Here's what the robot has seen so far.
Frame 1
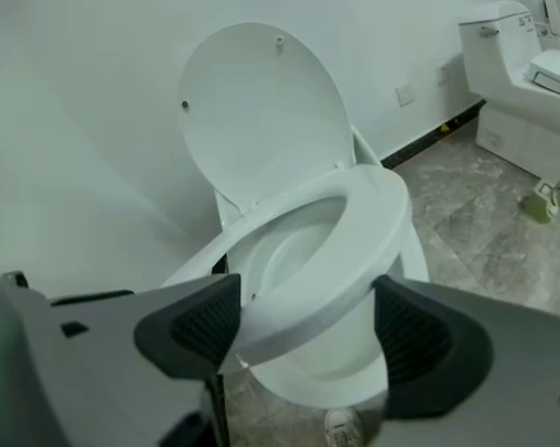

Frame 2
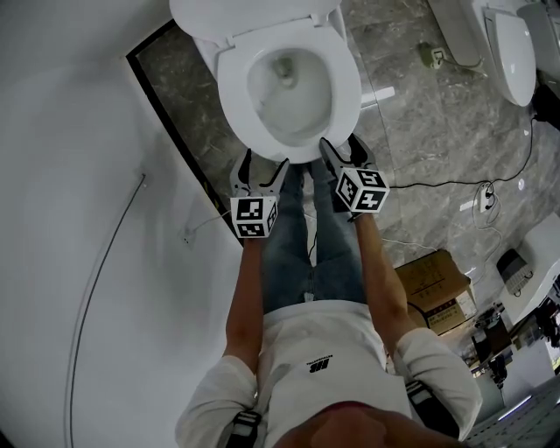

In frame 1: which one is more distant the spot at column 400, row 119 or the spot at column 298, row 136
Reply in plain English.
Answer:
The spot at column 400, row 119 is the more distant one.
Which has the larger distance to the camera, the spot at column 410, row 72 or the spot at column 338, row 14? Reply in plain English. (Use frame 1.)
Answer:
It's the spot at column 410, row 72.
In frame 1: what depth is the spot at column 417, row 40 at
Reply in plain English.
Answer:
0.430 meters.
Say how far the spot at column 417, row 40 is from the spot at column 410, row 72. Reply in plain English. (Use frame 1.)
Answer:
Roughly 0.143 meters.
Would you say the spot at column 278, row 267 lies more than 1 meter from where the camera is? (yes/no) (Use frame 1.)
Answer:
No.
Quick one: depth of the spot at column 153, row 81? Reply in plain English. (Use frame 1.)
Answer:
About 0.504 meters.
